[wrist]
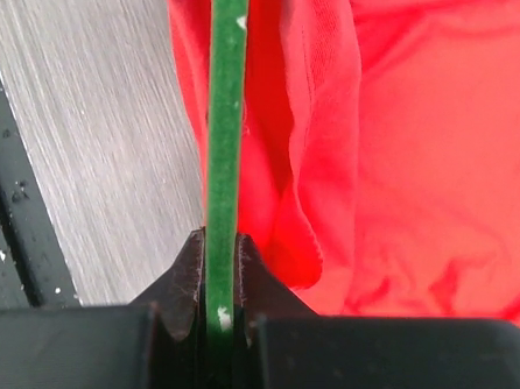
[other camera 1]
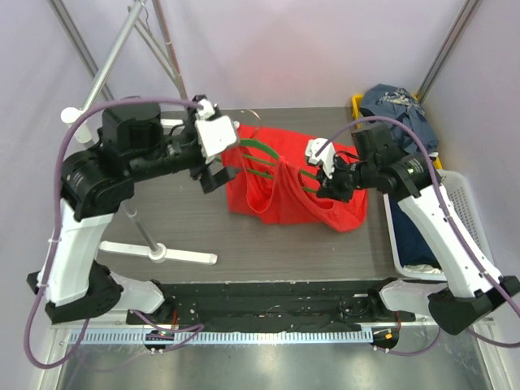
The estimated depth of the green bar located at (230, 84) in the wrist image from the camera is 7 centimeters.
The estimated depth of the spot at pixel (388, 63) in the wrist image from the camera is 42 centimeters.
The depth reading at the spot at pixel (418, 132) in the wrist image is 43 centimeters.
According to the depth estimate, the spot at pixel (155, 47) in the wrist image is 40 centimeters from the camera.
